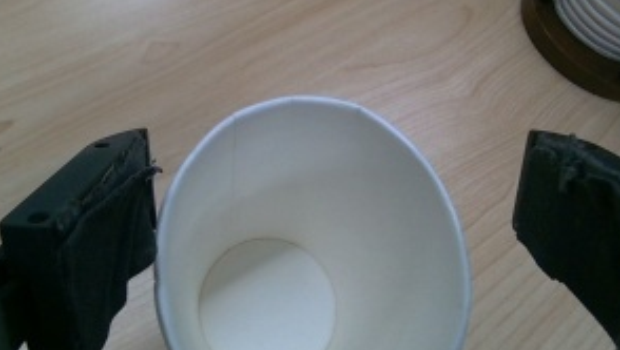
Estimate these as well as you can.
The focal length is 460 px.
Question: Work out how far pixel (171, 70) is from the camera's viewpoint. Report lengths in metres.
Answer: 0.217 metres from the camera.

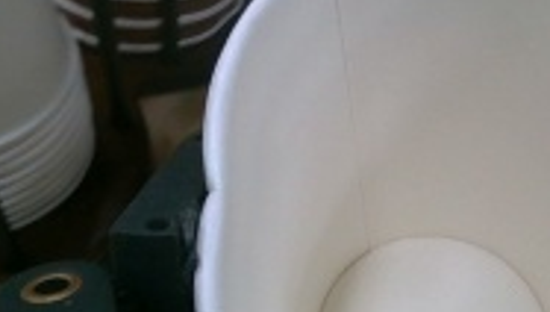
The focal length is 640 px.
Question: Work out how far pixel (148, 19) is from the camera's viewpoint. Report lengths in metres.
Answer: 0.259 metres from the camera.

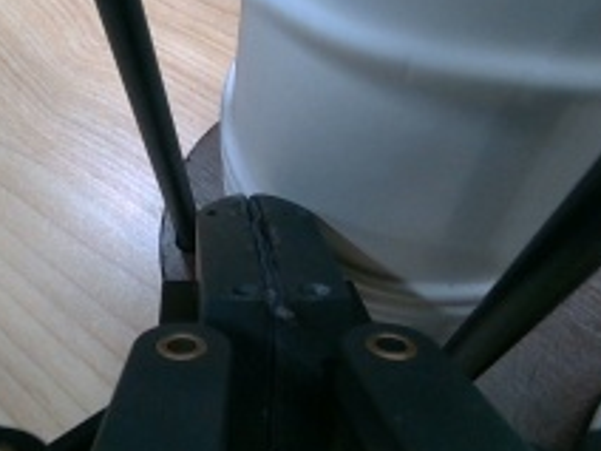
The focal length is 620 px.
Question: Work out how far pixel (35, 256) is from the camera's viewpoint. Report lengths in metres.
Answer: 0.162 metres from the camera.

